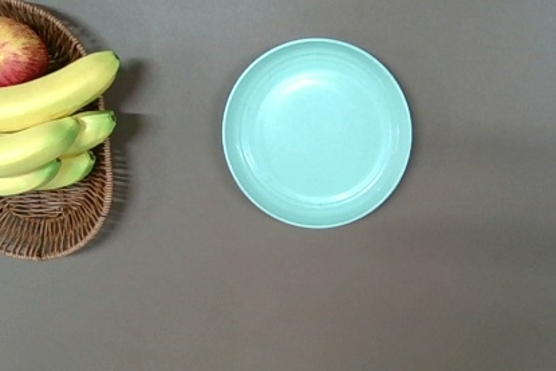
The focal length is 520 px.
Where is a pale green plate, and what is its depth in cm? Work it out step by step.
Location: (318, 131)
Opposite edges: (316, 39), (316, 228)
Size in pixels = 228 − 39 = 189 px
Physical size ≈ 19.8 cm
Distance from the camera = focal length × physical size / size in pixels = 520 × 19.8 / 189 = 54.5 cm
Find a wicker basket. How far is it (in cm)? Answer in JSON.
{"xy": [30, 229], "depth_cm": 59.5}
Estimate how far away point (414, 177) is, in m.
0.577
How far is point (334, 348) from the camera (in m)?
0.641
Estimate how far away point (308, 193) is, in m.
0.578
